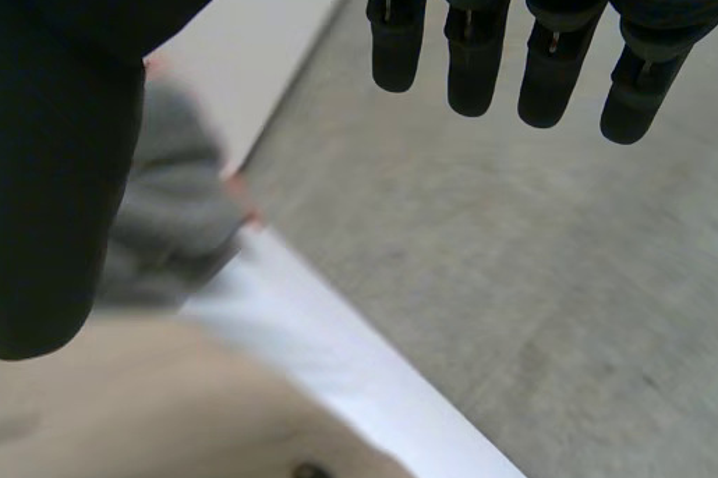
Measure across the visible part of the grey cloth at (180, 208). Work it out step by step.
Real size ≈ 15.2 cm
Endpoints: (157, 304), (202, 121)
Size in the image = sqrt((202 - 157)^2 + (304 - 121)^2) = 188 px
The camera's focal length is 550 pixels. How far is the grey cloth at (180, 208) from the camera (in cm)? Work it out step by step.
Distance = focal length * real size / size in the image = 550 * 15.2 / 188 = 44.5 cm
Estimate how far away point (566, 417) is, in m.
0.610
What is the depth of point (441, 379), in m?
0.702
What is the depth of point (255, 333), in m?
0.497
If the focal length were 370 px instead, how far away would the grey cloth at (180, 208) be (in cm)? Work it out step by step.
Distance = focal length * real size / size in the image = 370 * 15.2 / 188 = 29.9 cm
